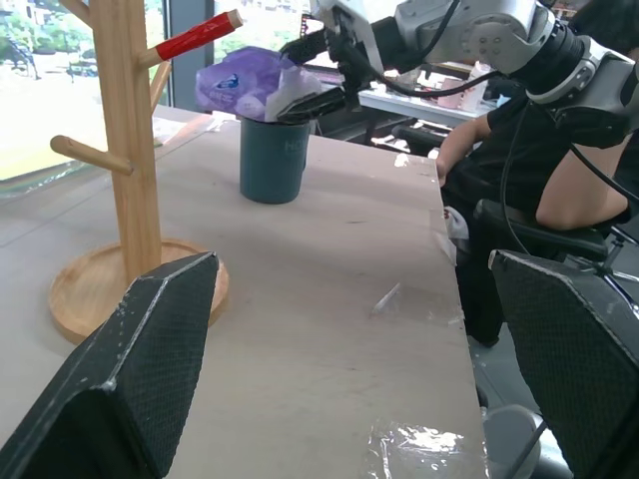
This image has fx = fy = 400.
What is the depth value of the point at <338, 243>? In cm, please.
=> 41.1 cm
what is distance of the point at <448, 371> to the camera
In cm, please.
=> 28.4 cm
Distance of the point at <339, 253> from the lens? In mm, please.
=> 394 mm
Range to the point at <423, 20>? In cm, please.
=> 31.5 cm
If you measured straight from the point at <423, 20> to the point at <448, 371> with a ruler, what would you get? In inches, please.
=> 10.8 in
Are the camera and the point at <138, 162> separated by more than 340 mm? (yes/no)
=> No
